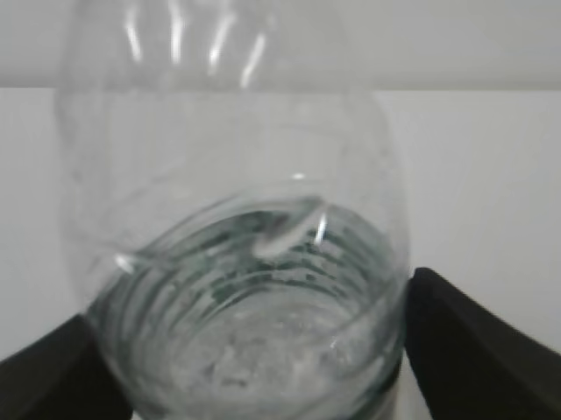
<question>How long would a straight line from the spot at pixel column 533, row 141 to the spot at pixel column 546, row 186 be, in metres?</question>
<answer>0.048</answer>
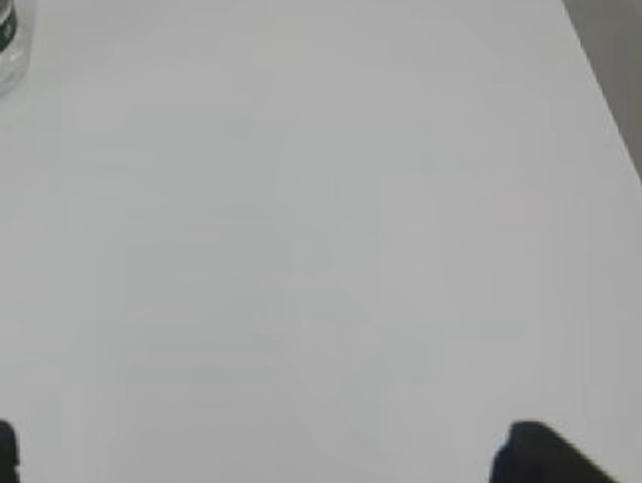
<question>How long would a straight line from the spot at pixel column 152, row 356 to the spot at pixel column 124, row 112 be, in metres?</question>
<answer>0.139</answer>
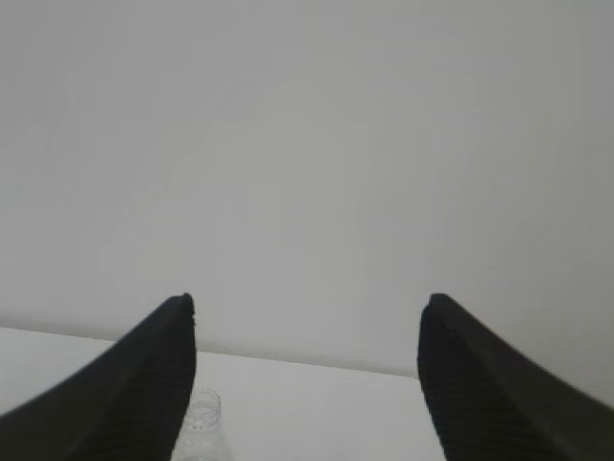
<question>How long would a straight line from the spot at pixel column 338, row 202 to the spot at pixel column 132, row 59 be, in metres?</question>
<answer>0.281</answer>
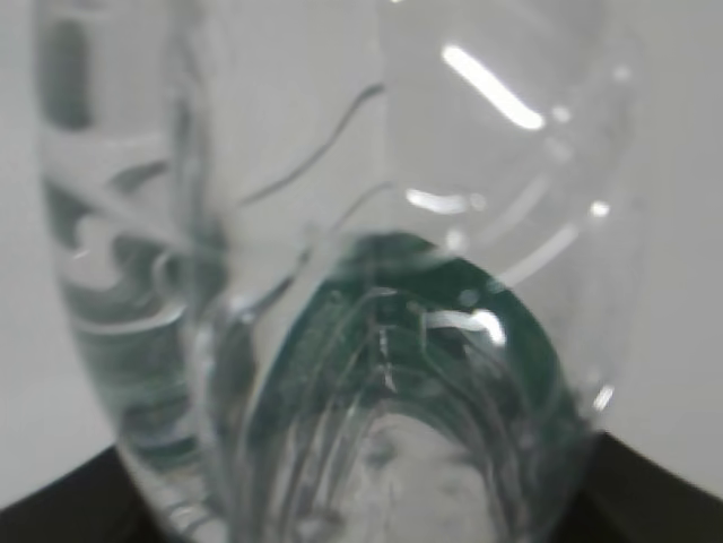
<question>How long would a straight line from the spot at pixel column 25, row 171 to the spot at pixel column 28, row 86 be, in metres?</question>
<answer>0.040</answer>
